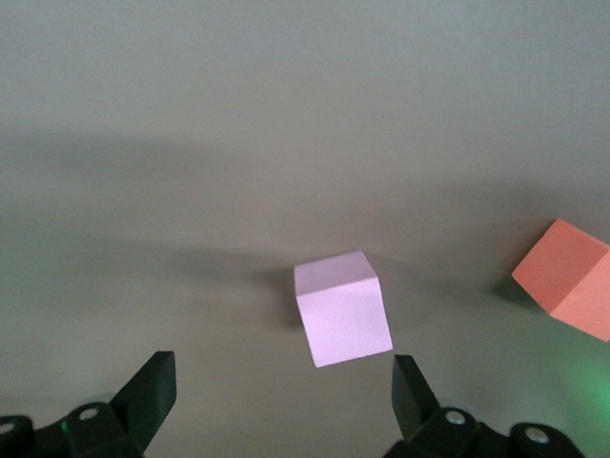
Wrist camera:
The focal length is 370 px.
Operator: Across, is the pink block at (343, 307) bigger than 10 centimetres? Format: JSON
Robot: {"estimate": false}
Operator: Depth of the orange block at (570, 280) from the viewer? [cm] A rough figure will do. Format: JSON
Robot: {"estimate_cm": 27}
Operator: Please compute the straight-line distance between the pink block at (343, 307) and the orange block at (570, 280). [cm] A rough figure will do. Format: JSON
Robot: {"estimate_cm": 17}
